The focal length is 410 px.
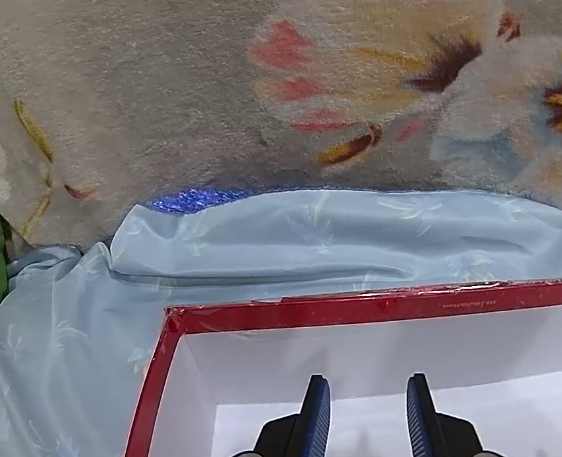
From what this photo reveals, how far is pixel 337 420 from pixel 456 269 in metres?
0.15

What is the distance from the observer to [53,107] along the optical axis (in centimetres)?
30.9

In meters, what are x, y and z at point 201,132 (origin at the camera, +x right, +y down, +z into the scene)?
(-0.067, -0.079, 0.328)

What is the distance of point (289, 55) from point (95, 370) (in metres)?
0.27

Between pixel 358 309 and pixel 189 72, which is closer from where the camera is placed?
pixel 358 309

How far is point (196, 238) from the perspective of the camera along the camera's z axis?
1.142 feet

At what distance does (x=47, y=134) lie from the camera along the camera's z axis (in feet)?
1.07

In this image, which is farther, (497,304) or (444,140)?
(444,140)

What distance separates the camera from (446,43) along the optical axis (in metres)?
0.25

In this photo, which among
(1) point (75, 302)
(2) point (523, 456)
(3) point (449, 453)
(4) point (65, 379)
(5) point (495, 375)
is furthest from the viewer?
(1) point (75, 302)

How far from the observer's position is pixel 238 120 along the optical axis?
31.7cm

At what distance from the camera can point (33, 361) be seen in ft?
0.94

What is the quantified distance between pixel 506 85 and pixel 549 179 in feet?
0.34

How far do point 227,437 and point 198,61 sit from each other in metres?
0.26

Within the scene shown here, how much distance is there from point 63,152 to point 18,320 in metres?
0.16

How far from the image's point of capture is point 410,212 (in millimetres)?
306

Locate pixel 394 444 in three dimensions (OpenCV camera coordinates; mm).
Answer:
(63, 127, 210)

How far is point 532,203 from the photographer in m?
0.29

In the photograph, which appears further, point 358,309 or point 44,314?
point 44,314

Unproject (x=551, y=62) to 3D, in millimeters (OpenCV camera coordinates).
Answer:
(188, -131, 233)

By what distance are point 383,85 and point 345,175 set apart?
0.288 feet

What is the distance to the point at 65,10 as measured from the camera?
253mm

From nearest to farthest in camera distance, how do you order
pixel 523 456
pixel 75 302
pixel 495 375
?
pixel 523 456, pixel 495 375, pixel 75 302
